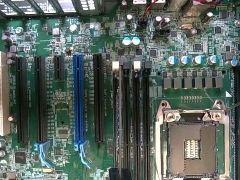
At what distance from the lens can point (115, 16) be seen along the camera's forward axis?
21.6 centimetres

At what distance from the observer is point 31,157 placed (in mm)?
208

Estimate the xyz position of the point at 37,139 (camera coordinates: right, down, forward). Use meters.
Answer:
(-0.086, 0.051, 0.202)

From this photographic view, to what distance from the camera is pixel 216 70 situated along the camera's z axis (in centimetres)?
21.8

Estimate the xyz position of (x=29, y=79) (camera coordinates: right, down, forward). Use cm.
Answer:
(-9.7, -1.1, 21.0)

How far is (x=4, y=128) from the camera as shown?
19.5cm

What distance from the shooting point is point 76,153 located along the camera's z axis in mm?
211

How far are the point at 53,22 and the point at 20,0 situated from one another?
42 millimetres

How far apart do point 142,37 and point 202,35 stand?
6.2 cm

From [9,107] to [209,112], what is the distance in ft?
0.69

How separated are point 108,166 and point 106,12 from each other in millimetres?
164

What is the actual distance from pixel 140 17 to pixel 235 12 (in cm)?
9.8

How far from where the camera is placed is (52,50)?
0.697ft

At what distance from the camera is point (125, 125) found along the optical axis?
0.21 metres

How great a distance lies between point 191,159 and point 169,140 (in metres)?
0.03

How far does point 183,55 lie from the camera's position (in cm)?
21.7

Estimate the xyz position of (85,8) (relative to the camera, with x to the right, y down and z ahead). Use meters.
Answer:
(-0.034, -0.079, 0.199)

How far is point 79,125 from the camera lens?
0.20 meters
